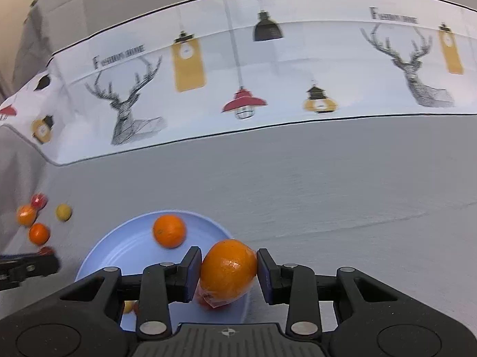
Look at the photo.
> If the photo were rotated 180 degrees, which side of the yellow ball-shaped fruit at pixel column 62, row 212 would the plastic-wrapped orange at pixel column 228, row 267 be on, left or right?
left
> If this photo were printed on clear film and viewed from the back, would the plastic-wrapped orange at pixel column 228, row 267 be on the right or left of the yellow ball-shaped fruit at pixel column 62, row 212?
left
> Suppose you skip the plastic-wrapped orange at pixel column 228, row 267 except when it is nearer the camera than the yellow ball-shaped fruit at pixel column 62, row 212. Do you skip the plastic-wrapped orange at pixel column 228, row 267?
no
> If the plastic-wrapped orange at pixel column 228, row 267 and the yellow ball-shaped fruit at pixel column 62, row 212 were towed in a line straight toward the camera, would the plastic-wrapped orange at pixel column 228, row 267 be in front?
yes
